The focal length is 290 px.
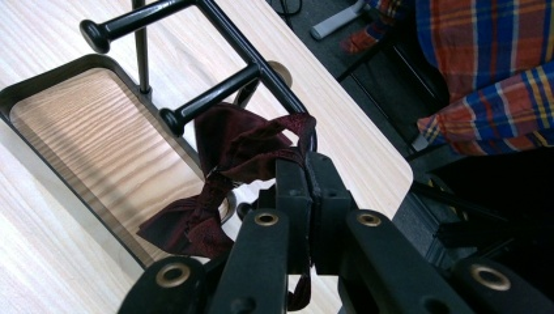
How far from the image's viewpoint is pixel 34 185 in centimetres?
23.7

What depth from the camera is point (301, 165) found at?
0.329 ft

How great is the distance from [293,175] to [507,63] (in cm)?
87.1

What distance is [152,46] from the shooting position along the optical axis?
0.322m

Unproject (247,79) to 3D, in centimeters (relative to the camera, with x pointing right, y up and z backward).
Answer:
(-1.3, 3.4, -12.6)

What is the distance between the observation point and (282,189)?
0.082m

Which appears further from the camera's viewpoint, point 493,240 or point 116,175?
point 493,240

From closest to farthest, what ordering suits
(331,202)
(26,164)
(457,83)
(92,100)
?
(331,202)
(26,164)
(92,100)
(457,83)

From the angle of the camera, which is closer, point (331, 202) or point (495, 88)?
point (331, 202)

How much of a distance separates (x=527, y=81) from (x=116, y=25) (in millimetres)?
875

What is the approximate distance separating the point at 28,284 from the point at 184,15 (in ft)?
1.039

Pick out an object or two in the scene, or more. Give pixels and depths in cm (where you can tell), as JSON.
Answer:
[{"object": "dark red bow tie", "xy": [222, 177]}, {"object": "black rack", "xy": [216, 92], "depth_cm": 11.7}]

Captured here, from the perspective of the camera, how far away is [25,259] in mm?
219

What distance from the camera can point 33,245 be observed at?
8.82 inches

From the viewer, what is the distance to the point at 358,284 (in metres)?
0.068

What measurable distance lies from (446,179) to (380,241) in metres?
1.541

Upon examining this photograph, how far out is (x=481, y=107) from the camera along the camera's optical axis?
0.756m

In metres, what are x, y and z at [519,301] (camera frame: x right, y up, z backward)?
(0.042, -0.025, -0.049)
